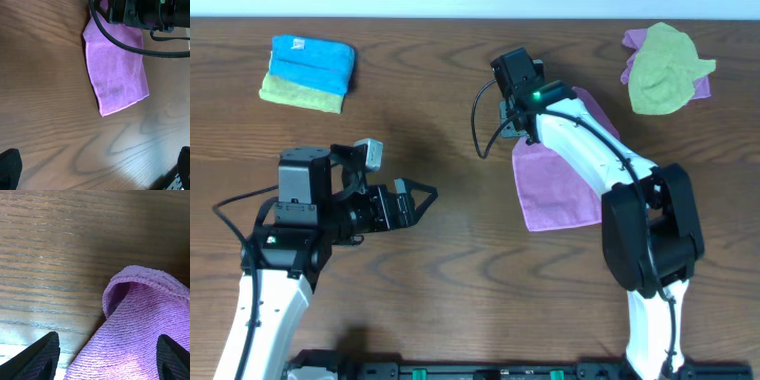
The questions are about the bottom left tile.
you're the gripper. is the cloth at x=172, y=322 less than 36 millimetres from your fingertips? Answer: no
